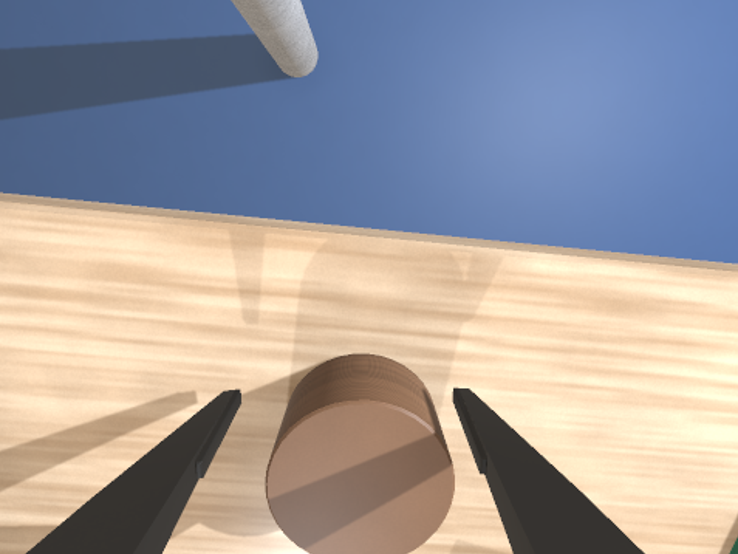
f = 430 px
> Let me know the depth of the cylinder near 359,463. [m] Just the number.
0.125
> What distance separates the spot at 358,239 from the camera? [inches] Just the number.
5.8
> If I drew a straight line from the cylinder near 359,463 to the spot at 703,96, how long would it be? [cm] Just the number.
120.6
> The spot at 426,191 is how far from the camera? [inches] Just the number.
39.0
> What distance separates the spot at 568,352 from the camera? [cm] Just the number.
15.7
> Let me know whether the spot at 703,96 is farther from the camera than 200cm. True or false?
false
